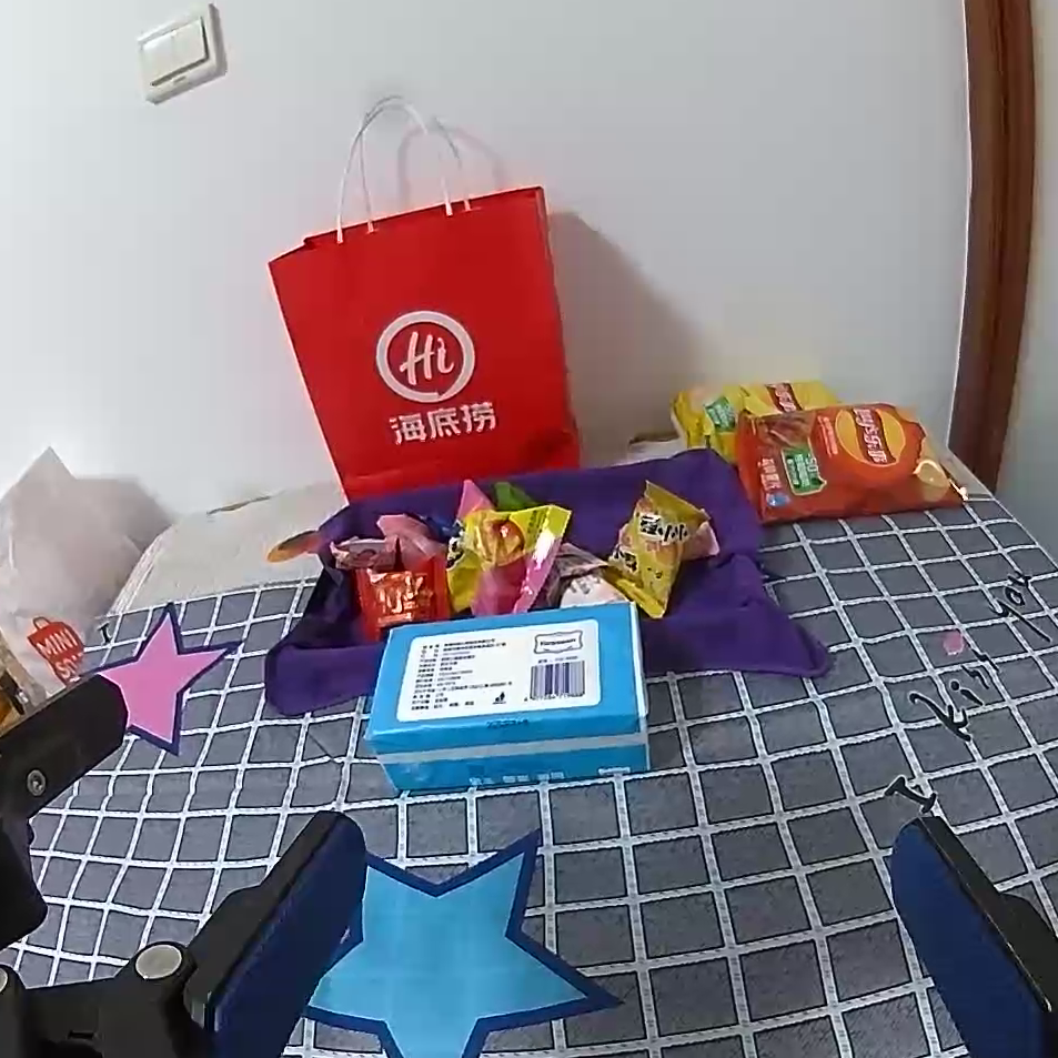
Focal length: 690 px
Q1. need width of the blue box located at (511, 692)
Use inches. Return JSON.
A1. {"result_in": 3.9}

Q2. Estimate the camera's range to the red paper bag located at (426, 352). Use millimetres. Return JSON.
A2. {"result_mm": 515}

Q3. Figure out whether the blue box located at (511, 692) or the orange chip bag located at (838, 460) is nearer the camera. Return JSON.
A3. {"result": "blue box"}

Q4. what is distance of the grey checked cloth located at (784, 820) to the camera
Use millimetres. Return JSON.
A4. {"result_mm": 356}

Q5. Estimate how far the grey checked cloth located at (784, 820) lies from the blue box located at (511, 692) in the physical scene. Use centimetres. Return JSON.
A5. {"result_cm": 16.5}

